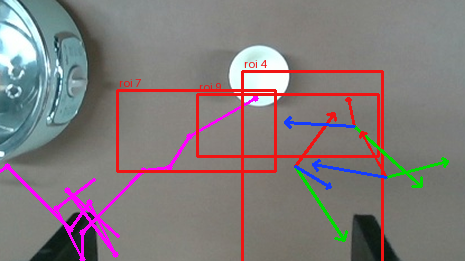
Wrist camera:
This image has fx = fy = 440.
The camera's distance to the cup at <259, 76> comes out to 579 mm.
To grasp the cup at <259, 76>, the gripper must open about 81 mm.
